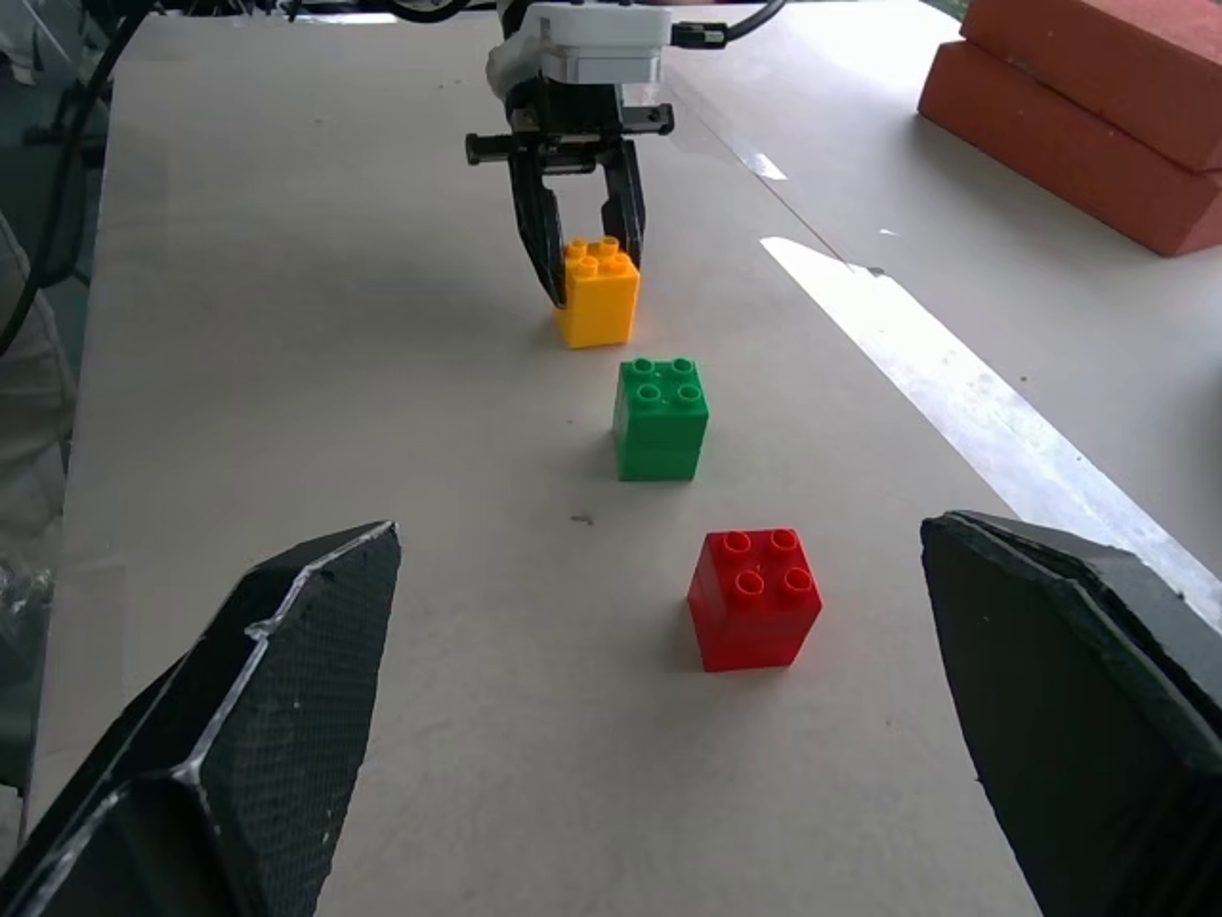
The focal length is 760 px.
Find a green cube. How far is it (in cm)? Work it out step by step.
Location: (659, 425)
Edge pixels: (660, 362), (660, 478)
Size in the image = 478 - 362 = 116 px
Real size: about 4.6 cm
Depth = focal length * real size / size in the image = 760 * 4.6 / 116 = 30.1 cm
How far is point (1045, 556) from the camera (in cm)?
7.8
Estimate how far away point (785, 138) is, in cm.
53.4
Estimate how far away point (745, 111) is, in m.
0.559
